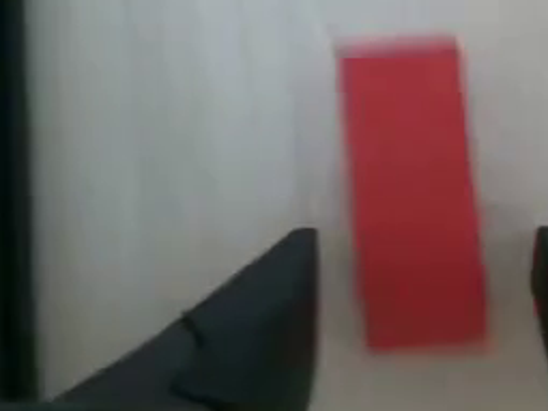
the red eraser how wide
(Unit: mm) 20 millimeters.
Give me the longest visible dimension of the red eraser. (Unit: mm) 49 millimeters.
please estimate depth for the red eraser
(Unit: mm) 110 millimeters.
